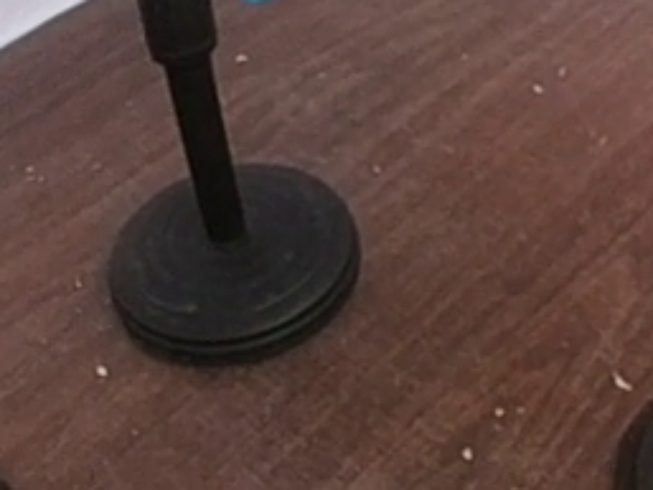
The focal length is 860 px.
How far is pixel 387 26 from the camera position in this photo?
50.9cm

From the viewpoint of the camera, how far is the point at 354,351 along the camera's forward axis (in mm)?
333

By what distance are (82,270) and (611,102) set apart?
280mm

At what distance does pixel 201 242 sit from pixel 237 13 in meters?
0.233

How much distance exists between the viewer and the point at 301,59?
49.0cm

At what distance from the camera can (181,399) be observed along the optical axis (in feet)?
1.067

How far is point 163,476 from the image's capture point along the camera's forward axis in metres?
0.302

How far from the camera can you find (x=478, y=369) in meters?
0.319

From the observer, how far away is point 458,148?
415 mm

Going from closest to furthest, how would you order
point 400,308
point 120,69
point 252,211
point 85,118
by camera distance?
point 400,308 < point 252,211 < point 85,118 < point 120,69

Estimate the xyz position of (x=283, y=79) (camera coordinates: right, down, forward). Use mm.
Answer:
(-26, -92, 477)

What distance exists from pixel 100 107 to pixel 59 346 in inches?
6.87

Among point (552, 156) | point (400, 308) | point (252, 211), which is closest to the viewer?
point (400, 308)

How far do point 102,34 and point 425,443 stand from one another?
370 mm

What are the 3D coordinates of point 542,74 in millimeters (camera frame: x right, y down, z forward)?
(116, -95, 457)

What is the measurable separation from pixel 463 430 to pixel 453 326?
0.050 m

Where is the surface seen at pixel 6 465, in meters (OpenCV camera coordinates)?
(-0.128, 0.081, 0.313)

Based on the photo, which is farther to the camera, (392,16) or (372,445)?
(392,16)

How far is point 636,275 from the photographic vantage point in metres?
0.344

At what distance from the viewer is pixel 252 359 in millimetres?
333

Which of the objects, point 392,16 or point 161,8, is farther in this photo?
point 392,16

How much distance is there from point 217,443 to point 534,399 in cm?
11.9

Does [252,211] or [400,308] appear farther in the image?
[252,211]
